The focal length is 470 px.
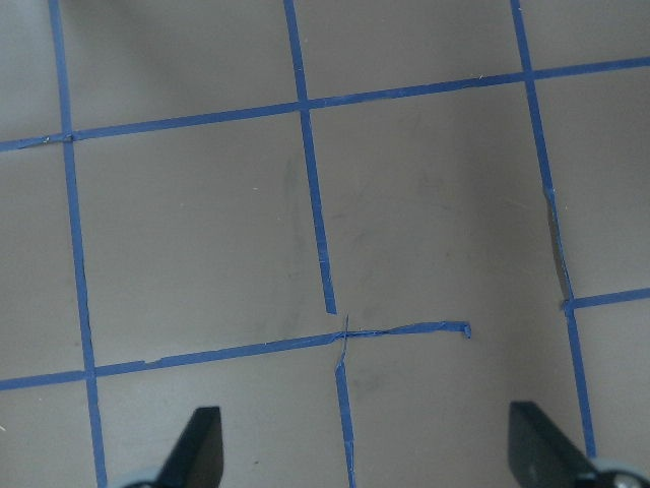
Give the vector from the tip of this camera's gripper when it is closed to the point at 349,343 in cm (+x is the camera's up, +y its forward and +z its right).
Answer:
(-3.9, 30.6, 1.1)

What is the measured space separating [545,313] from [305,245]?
0.821ft

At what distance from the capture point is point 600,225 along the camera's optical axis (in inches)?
18.77

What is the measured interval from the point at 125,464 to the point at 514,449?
431 mm

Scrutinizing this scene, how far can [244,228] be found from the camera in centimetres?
47.1

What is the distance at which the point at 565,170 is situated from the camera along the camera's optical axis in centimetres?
47.9

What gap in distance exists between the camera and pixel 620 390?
469 mm

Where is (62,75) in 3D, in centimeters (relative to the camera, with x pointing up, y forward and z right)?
(17.2, 47.6, -26.7)

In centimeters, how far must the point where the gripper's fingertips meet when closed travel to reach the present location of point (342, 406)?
31.9

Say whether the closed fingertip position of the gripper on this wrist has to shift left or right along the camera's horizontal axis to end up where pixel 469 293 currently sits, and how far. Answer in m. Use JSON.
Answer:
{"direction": "right", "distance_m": 0.131}

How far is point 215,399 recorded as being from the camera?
46.2 cm

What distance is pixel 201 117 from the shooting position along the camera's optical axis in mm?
476

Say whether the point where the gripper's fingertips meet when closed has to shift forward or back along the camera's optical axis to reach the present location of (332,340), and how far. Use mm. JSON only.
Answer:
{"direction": "forward", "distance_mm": 306}

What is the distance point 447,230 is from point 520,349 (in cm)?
13.9

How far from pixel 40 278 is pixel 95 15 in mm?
271

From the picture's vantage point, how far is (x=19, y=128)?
0.472 meters

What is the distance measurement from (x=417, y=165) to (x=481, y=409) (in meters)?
0.251

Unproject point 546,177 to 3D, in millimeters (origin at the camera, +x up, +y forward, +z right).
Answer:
(69, 479, 224)

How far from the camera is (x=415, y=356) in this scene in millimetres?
467

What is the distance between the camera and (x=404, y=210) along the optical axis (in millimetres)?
474

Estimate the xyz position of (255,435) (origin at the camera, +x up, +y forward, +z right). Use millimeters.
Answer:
(-186, 461, -69)

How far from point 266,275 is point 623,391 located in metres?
0.374
